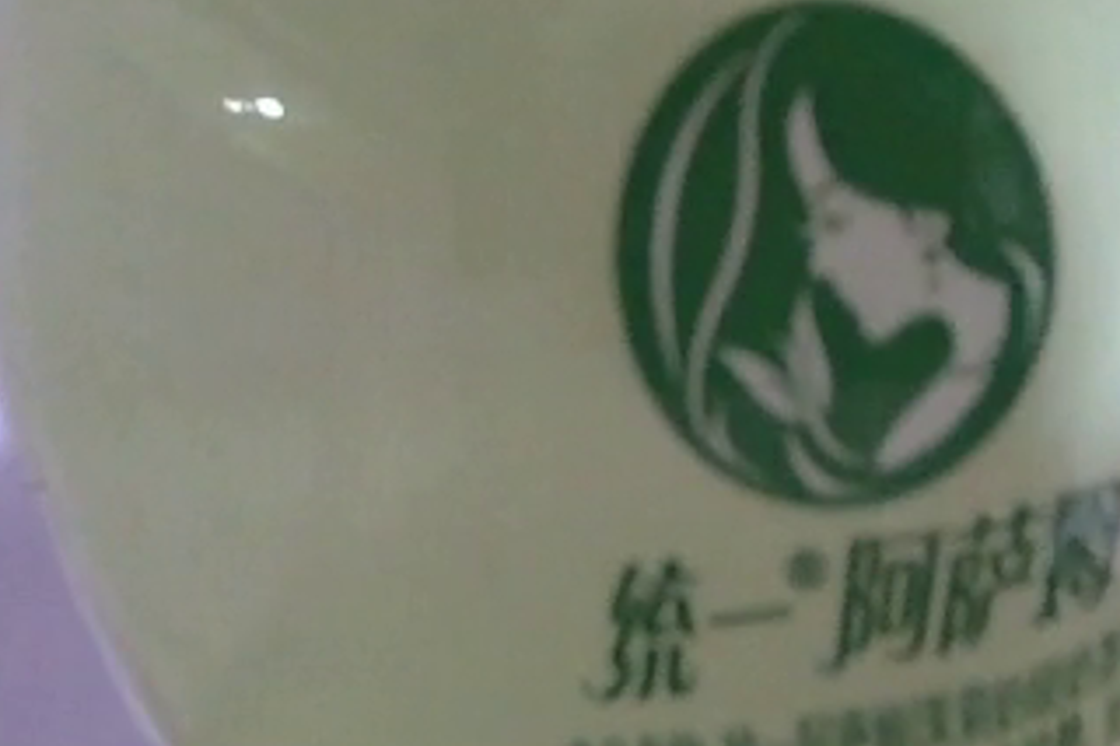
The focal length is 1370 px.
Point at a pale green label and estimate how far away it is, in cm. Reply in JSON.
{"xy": [838, 260], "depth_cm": 5.9}
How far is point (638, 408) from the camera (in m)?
0.058
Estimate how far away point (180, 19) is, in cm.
6.0
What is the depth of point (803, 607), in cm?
5.8
